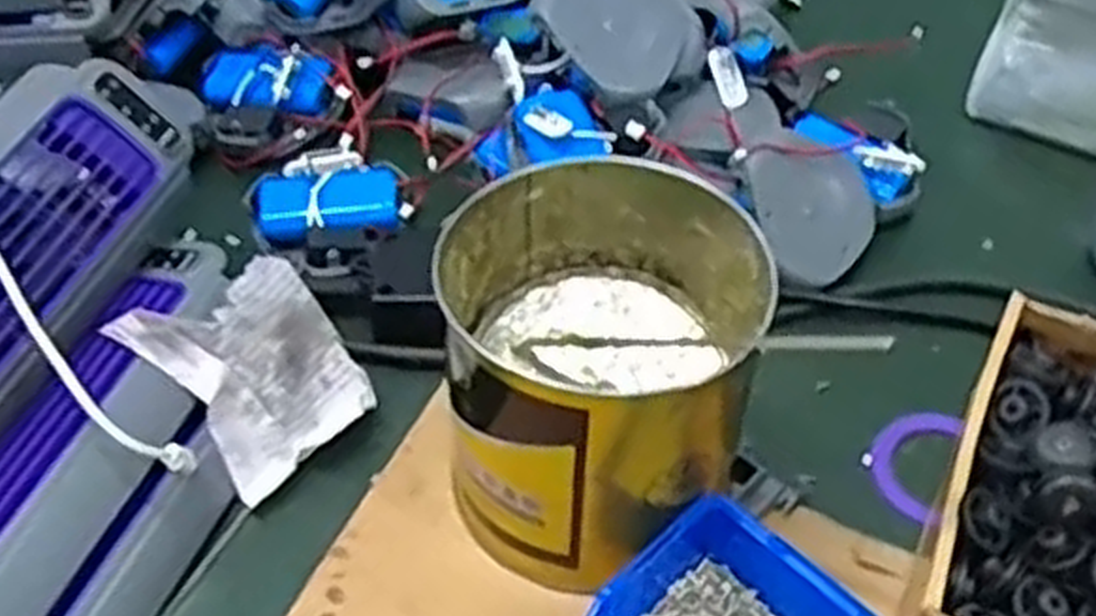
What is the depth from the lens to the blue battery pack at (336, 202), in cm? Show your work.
Edge pixels: (251, 215), (402, 200)
True span across the line of sight ≈ 7.6 cm
Span in pixels = √((402 - 251)² + (215 - 200)²) = 152 px
Focal length ≈ 1180 px
Depth = focal length × true span / span in pixels = 1180 × 7.6 / 152 = 59.0 cm
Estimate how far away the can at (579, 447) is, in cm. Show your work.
Edge pixels: (593, 160), (593, 594)
True span across the line of sight ≈ 17.1 cm
Span in pixels = 594 - 160 = 434 px
Depth = focal length × true span / span in pixels = 1180 × 17.1 / 434 = 46.5 cm
